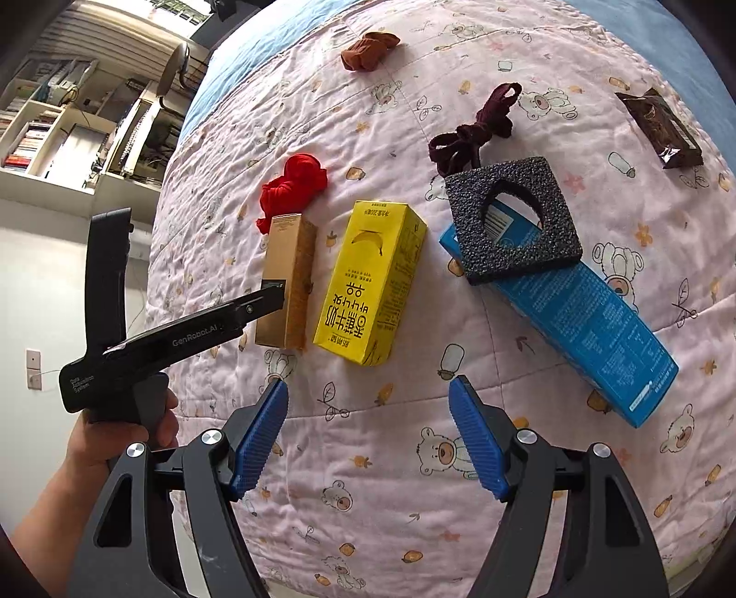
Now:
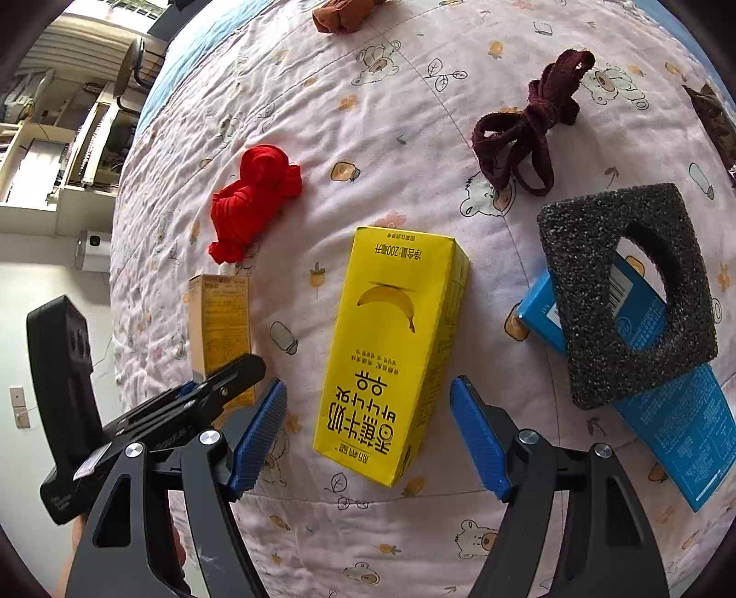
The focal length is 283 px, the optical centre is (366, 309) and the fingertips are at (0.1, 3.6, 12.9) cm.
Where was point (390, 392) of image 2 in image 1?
[366, 293]
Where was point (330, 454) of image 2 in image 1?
[324, 344]
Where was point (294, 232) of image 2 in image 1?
[319, 212]
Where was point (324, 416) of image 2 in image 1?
[324, 316]
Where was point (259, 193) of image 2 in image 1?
[298, 186]
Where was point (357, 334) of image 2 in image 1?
[349, 260]
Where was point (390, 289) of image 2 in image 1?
[370, 233]
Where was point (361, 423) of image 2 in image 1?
[347, 317]
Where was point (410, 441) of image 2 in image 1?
[376, 334]
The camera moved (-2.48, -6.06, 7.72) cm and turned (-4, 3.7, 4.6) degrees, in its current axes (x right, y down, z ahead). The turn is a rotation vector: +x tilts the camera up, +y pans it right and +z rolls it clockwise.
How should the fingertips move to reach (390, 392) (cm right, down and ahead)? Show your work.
Same point in image 1: (366, 293)
Lens distortion: small
Corrected for the turn = (366, 293) rotated by (4, -3.7, -4.6) degrees = (346, 274)
Disparity in y = 274 - 392 = -118 px
Pixels from centre = 274 - 309 = -35 px
Depth = (focal length × move down - pixels from centre × move ahead) / disparity = (283 × (-6.06) - (-35) × 7.72) / (-118) = (-1714.98 - (-270.2)) / (-118) = -1444.78 / (-118) = 12.2 cm
Right of the camera = (x - centre x) × depth / focal length = (390 - 366) × 12.2 / 283 = 1.0 cm
Down from the camera = (y - centre y) × depth / focal length = (392 - 309) × 12.2 / 283 = 3.6 cm
From the fingertips = (right, down, depth) - fingertips = (1.0, 3.6, 12.2) - (0.1, 3.6, 12.9) = (0.9, 0.0, -0.7) cm
Would the fingertips close on that exact spot? yes
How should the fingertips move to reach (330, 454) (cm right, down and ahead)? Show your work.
Same point in image 1: (324, 344)
Lens distortion: too large to triangulate
Depth by eye ≈ 13.3 cm
Right of the camera ≈ -1.9 cm
Down from the camera ≈ 7.6 cm
From the fingertips = (right, down, depth) - fingertips = (-1.9, 7.6, 13.3) - (0.1, 3.6, 12.9) = (-2.0, 4.0, 0.4) cm
Would the fingertips close on that exact spot? no
